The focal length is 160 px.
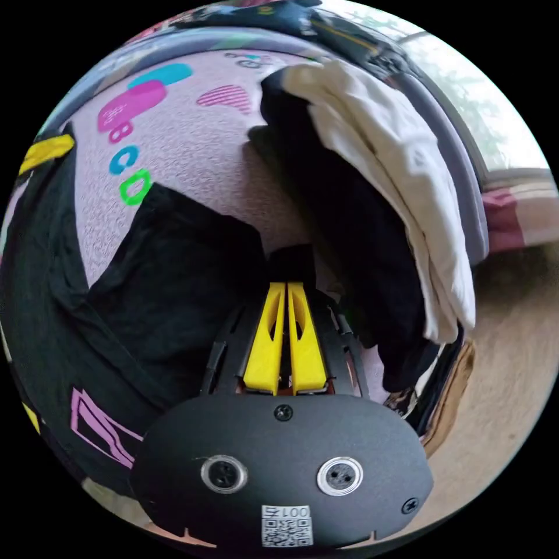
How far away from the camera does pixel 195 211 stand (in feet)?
0.48

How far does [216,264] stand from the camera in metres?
0.15

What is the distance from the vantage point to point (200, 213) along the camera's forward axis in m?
0.15

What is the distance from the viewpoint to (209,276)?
15.1cm
